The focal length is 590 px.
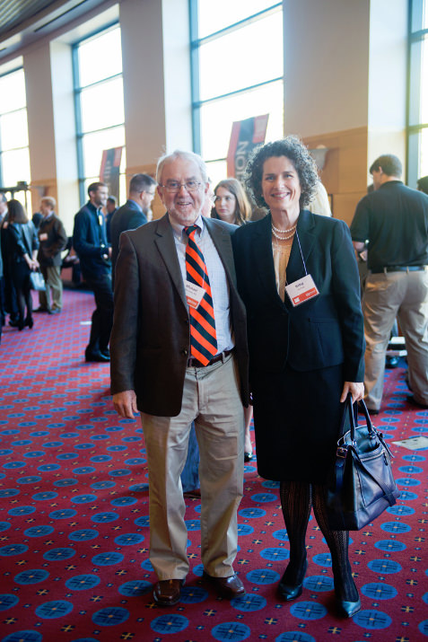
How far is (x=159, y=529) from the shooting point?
2.09 metres

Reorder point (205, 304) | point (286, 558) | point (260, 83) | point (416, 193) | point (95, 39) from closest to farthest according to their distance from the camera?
point (205, 304) → point (286, 558) → point (416, 193) → point (260, 83) → point (95, 39)

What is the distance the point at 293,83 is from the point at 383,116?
4.75 ft

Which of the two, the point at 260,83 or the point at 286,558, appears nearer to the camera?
the point at 286,558

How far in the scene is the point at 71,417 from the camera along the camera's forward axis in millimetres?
4438

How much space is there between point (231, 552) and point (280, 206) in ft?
4.07

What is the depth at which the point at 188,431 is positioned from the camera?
211 centimetres

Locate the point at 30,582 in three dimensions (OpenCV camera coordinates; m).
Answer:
(-0.70, 1.00, 2.27)

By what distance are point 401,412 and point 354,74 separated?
4.39m

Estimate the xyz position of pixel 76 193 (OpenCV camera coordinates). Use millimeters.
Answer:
(-3333, -3094, 14445)

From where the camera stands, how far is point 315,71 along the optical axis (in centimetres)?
742

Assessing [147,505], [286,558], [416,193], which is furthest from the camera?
[416,193]

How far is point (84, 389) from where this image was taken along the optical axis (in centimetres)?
521

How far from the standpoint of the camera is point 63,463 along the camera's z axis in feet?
11.6

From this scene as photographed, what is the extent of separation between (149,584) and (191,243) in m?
1.29

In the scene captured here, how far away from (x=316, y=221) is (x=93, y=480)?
203 cm

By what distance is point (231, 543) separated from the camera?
2145 mm

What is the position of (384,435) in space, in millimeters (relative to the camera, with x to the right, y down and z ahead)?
(1095, 732, 3822)

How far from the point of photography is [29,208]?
50.8ft

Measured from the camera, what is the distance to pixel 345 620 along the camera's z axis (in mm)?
1986

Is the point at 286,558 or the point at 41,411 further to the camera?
the point at 41,411

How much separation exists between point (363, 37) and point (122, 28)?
6.14m
